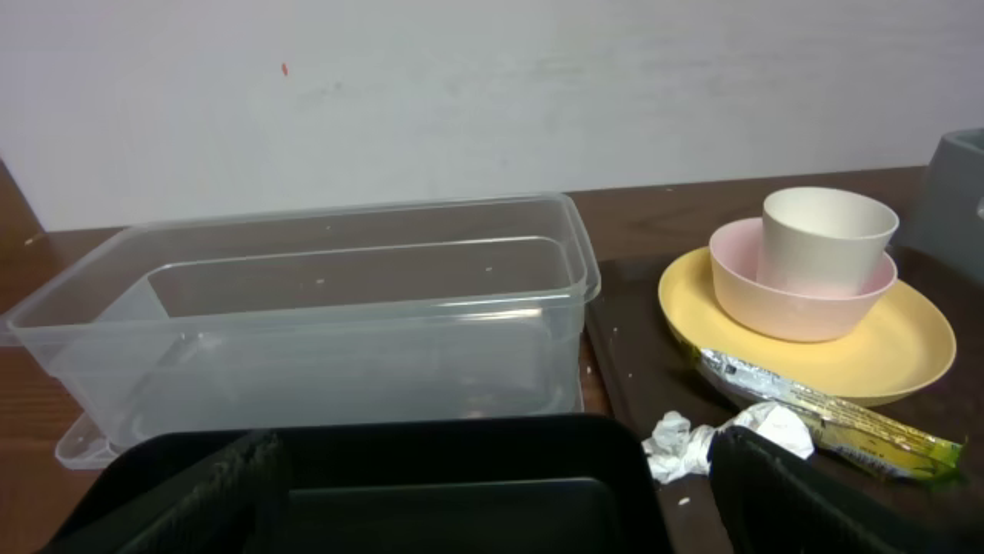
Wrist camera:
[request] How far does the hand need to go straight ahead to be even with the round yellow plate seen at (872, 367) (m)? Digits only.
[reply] 0.192
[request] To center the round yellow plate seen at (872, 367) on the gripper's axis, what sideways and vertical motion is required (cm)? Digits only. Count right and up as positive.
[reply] [24.4, -12.0]
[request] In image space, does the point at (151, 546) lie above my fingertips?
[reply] no
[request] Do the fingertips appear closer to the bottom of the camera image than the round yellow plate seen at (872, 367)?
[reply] yes
